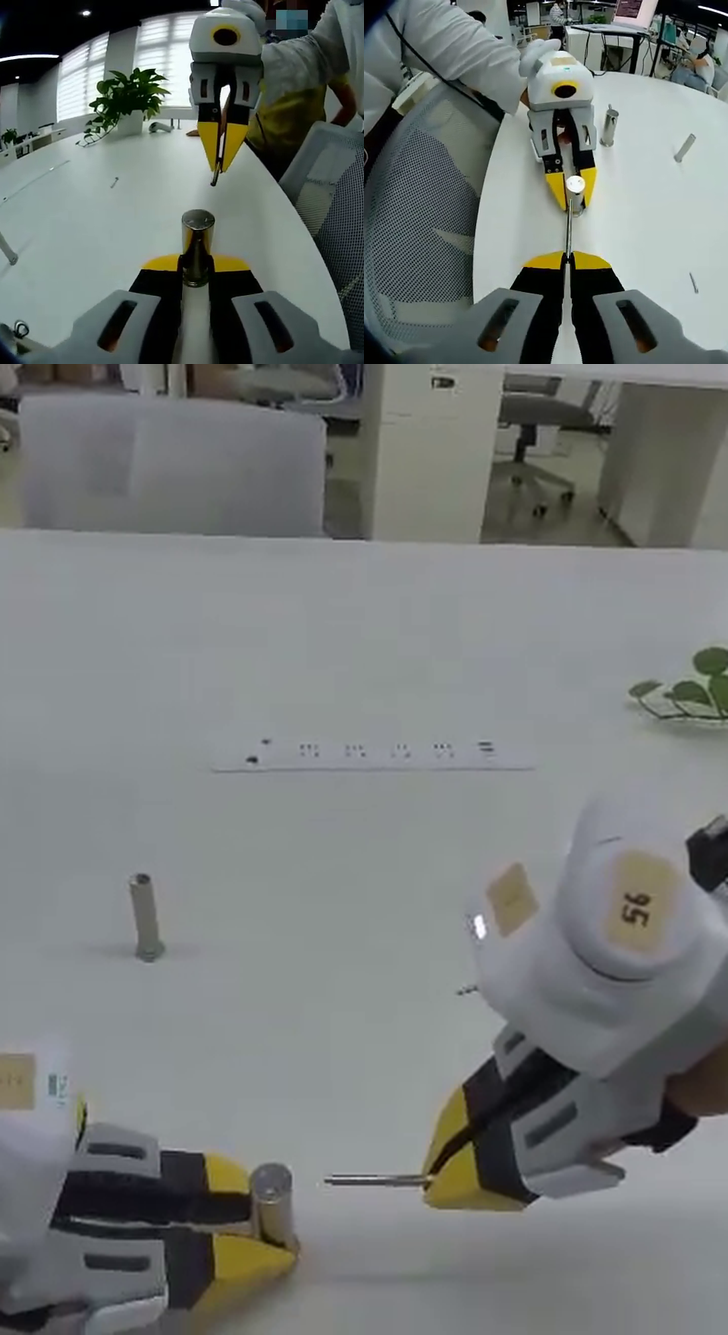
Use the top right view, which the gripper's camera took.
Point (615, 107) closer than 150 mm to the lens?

no

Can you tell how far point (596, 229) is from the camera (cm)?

18.7 cm

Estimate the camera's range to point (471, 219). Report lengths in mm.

255 mm

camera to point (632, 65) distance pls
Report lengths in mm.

615 mm

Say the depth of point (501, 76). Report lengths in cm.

20.4 cm

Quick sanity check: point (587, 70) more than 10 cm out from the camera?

yes

